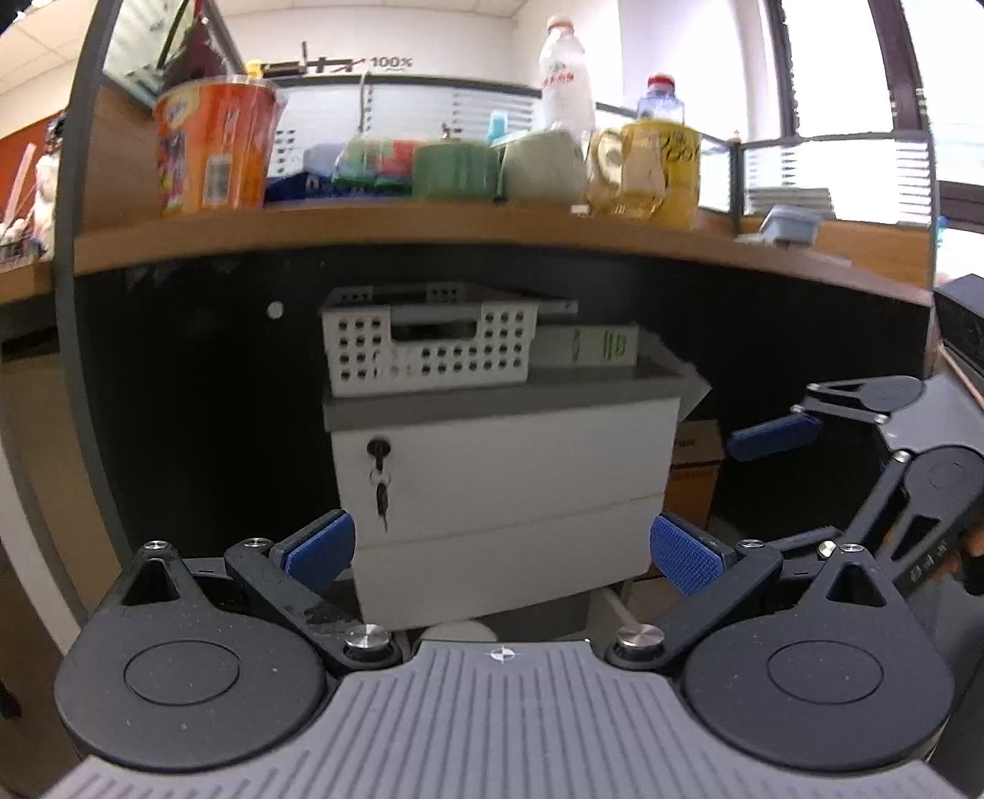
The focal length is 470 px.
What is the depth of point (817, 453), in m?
0.93
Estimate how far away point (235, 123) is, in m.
0.23
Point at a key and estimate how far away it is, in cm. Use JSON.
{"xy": [380, 487], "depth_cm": 40.8}
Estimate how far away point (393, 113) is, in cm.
76.6
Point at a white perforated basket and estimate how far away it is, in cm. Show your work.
Position in the image: (425, 337)
Opposite edges: (324, 342), (534, 332)
Apparent size = sqrt((534 - 324)^2 + (342 - 332)^2) = 210 px
Actual size ≈ 20.0 cm
Distance = focal length * actual size / apparent size = 470 * 20.0 / 210 = 44.8 cm
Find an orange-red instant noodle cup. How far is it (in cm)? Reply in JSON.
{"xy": [216, 126], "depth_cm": 21.9}
